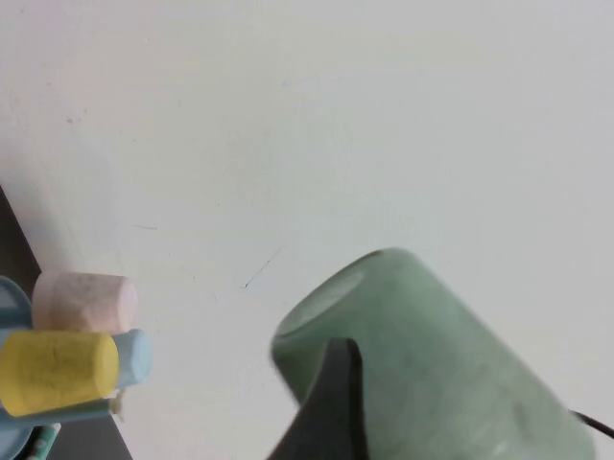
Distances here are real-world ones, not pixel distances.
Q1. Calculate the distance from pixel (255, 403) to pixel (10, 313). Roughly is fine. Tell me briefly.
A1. I'd say 38 cm.

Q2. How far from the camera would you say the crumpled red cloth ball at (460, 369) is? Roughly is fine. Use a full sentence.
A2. I can't find the crumpled red cloth ball in this picture.

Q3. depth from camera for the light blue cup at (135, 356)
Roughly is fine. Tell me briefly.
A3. That's 62 cm.

